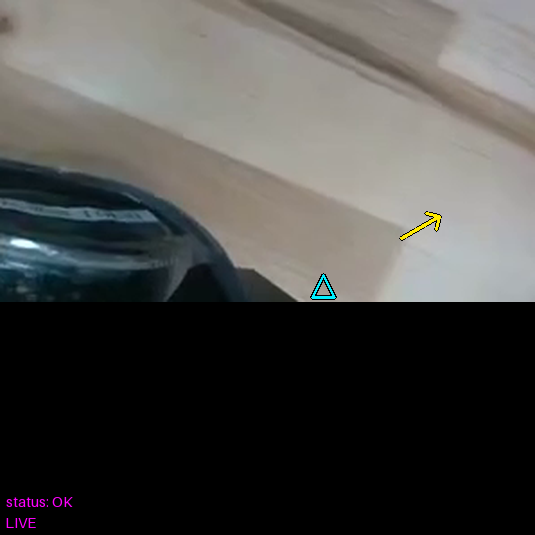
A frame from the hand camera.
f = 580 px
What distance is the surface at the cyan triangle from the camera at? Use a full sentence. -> The camera is separated from the surface at the cyan triangle by 17.0 centimeters.
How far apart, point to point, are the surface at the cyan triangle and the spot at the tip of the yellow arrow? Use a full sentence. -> The segment joining the surface at the cyan triangle and the spot at the tip of the yellow arrow has a length of 3.8 centimeters.
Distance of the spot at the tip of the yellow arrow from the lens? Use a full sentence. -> In this image, the depth of the spot at the tip of the yellow arrow is roughly 17.4 centimeters.
